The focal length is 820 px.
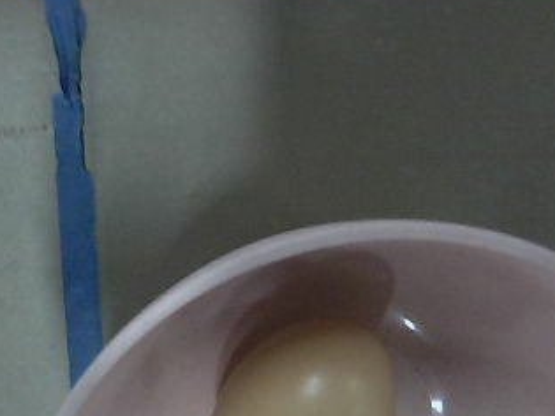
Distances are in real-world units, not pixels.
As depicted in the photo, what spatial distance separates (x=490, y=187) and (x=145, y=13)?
10.2 centimetres

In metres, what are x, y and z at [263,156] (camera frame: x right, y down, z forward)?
(-0.004, -0.014, 0.218)

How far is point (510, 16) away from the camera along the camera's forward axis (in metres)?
0.219

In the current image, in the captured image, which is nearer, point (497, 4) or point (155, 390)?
point (155, 390)

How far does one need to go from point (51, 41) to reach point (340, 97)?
0.075m

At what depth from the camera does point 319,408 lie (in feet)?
0.629

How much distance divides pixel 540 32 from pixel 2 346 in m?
0.165

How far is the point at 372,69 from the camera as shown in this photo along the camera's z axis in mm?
218

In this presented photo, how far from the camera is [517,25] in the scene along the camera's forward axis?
22.0 cm

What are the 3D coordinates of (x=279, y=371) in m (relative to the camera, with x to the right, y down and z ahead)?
(0.000, 0.039, 0.195)

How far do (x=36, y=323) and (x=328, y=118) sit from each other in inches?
3.79

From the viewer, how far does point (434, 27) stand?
0.714 feet

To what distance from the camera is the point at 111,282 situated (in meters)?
0.219

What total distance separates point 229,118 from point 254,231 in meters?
0.031

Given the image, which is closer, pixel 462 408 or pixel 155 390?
pixel 155 390

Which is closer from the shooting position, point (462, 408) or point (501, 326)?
point (501, 326)

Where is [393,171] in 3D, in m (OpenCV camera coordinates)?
(0.031, -0.009, 0.223)

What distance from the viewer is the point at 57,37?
0.207 m

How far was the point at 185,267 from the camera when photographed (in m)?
0.221

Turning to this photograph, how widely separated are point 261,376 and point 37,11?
106 millimetres

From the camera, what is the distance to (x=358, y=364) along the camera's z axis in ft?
0.645
